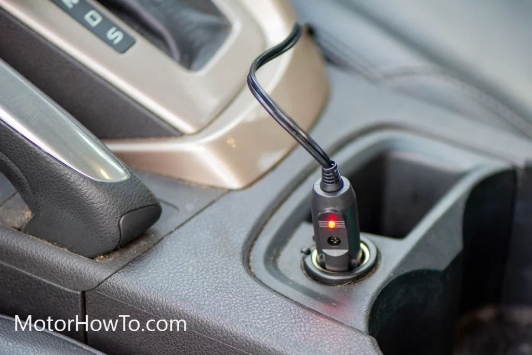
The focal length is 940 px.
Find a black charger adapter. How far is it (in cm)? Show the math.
Position in the image: (324, 191)
Opposite edges: (270, 48), (351, 276)
Span in pixels = √((351 − 270)² + (276 − 48)²) = 242 px
Real span ≈ 13.6 cm
Depth = focal length × real span ÷ span in pixels = 940 × 13.6 ÷ 242 = 52.8 cm
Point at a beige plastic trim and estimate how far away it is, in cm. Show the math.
Position in the image: (242, 125)
Opposite edges: (162, 174), (323, 70)
Span in pixels = √((323 − 162)² + (174 − 70)²) = 192 px
Real span ≈ 12.9 cm
Depth = focal length × real span ÷ span in pixels = 940 × 12.9 ÷ 192 = 63.2 cm
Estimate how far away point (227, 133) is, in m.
0.621
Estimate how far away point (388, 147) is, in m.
0.692
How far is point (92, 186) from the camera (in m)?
0.545
